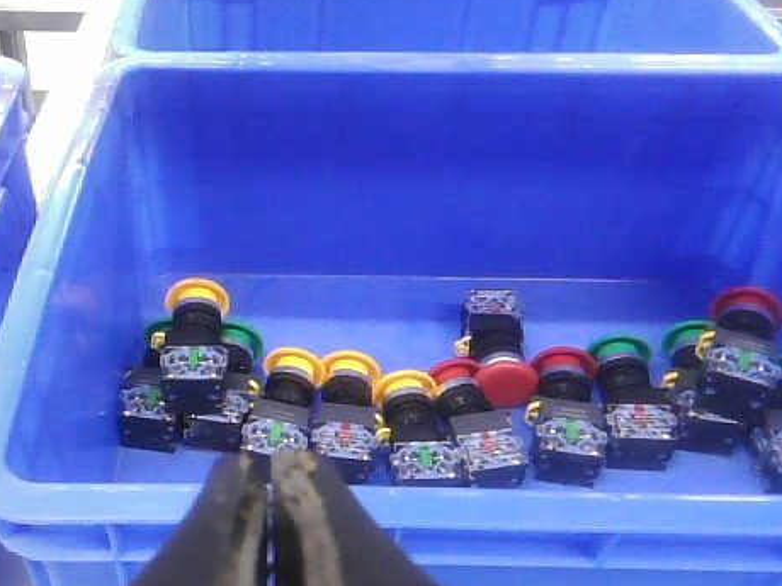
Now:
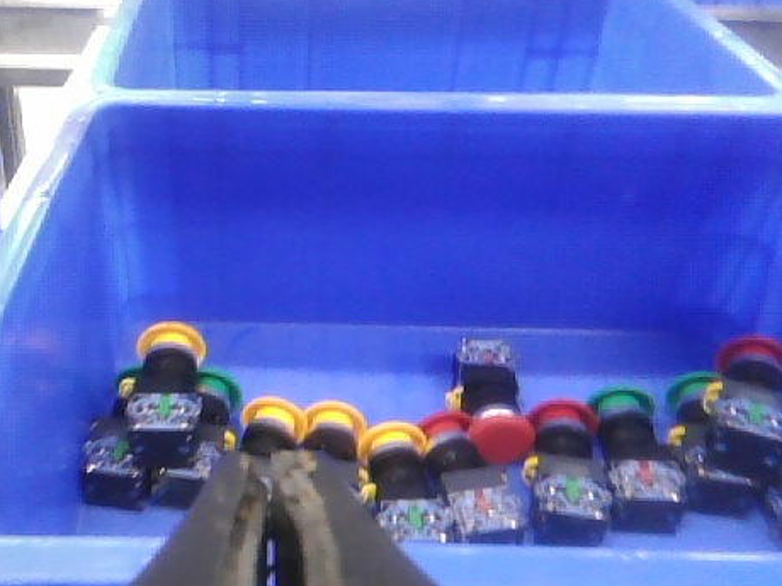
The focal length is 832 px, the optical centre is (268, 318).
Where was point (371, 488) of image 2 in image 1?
[385, 431]
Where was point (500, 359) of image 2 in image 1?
[506, 308]
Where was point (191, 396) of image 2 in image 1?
[218, 348]
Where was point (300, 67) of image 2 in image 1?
[312, 14]
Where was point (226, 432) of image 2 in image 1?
[251, 380]
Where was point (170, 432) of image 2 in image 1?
[200, 381]
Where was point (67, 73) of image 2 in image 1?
[79, 17]
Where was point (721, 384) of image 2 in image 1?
[714, 333]
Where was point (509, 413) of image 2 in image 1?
[513, 360]
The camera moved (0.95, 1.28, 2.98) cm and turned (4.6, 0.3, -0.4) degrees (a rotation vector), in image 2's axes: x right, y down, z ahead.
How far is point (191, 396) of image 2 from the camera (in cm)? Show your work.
In image 1: (218, 348)
Lens distortion: small
With the camera's turn undone = (218, 348) rotated by (-4.6, -0.3, 0.4) degrees = (213, 415)
Disparity in x = 213 - 191 = 22 px
Pixels from centre = 213 - 268 = -55 px
Depth = (focal length · move right - pixels from centre · move ahead) / disparity = (832 · 0.95 - (-55) · 2.98) / 22 = (790.4 - (-163.9)) / 22 = 954.3 / 22 = 43.4 cm
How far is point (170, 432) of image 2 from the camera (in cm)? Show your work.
In image 1: (200, 381)
Lens distortion: small
With the camera's turn undone = (200, 381) rotated by (-4.6, -0.3, 0.4) degrees = (194, 448)
Disparity in x = 194 - 170 = 24 px
Pixels from centre = 194 - 268 = -74 px
Depth = (focal length · move right - pixels from centre · move ahead) / disparity = (832 · 0.95 - (-74) · 2.98) / 24 = (790.4 - (-220.52)) / 24 = 1010.92 / 24 = 42.1 cm
